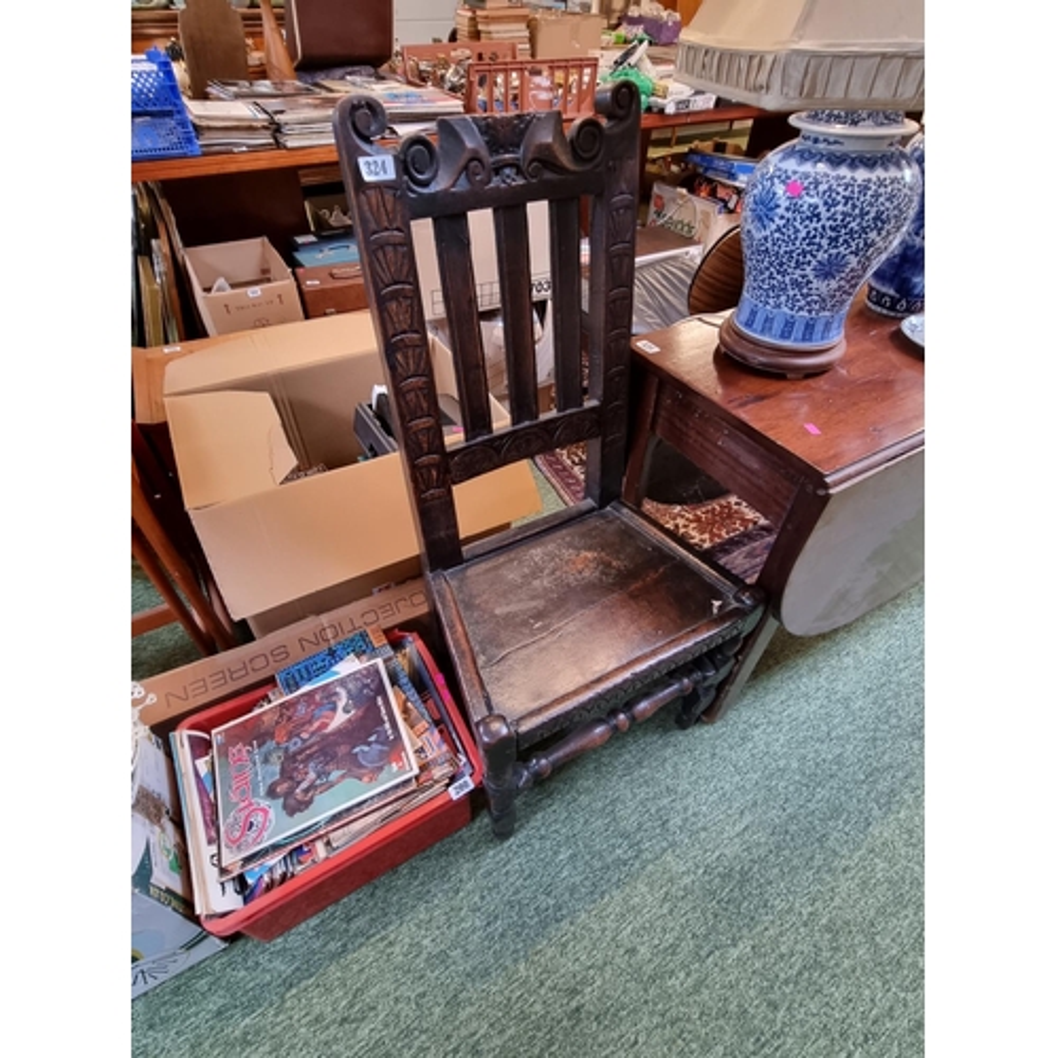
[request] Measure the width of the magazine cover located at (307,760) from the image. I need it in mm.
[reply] About 191 mm across.
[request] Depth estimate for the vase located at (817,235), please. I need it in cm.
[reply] Roughly 88.5 cm.
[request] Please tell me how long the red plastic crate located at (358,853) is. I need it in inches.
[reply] 19.3 in or so.
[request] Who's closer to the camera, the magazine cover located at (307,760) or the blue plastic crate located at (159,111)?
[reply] The magazine cover.
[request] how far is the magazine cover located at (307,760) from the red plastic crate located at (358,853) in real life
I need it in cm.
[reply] That's roughly 15.4 cm.
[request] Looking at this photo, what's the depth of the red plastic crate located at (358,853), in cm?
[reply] 103.8 cm from the camera.
